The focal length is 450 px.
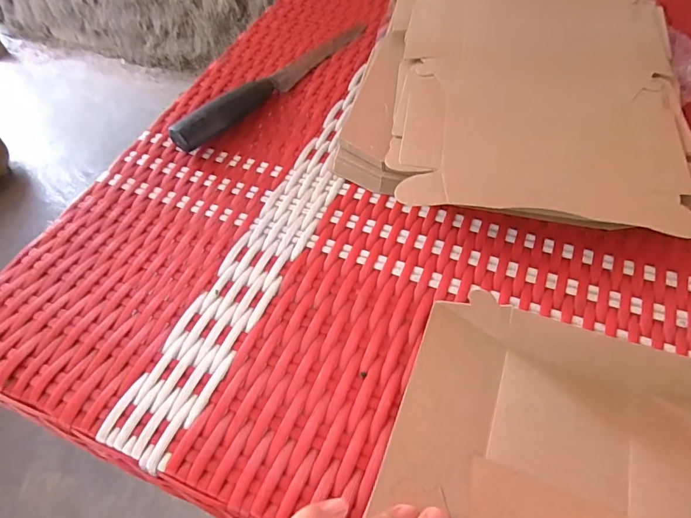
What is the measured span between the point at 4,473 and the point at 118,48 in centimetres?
158.5

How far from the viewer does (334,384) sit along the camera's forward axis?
0.870 ft

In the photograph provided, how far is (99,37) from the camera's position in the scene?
6.011 ft

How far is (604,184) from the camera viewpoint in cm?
31.4

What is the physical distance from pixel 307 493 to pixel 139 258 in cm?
20.0

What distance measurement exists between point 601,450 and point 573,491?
28mm

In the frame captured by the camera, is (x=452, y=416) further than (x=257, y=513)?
Yes

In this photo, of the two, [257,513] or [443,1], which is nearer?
[257,513]

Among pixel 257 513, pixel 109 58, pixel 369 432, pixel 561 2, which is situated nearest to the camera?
pixel 257 513

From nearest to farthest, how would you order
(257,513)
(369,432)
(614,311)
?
(257,513), (369,432), (614,311)

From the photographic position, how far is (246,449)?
244 mm

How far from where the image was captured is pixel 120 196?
14.18 inches

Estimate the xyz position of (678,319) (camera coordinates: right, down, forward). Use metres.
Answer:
(0.209, 0.038, 0.283)

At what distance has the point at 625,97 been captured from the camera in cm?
35.6

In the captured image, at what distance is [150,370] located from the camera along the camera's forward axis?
0.272m

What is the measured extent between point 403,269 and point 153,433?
0.182 meters

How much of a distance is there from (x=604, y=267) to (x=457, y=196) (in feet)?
0.365

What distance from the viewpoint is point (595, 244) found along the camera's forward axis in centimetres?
32.1

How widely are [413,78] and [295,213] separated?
15.8cm

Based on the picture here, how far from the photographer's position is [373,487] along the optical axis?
0.232 m

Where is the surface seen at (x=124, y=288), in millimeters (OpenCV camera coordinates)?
(-151, 20, 309)

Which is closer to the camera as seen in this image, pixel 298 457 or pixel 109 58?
pixel 298 457

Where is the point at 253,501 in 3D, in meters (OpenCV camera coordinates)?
(-0.046, 0.123, 0.228)
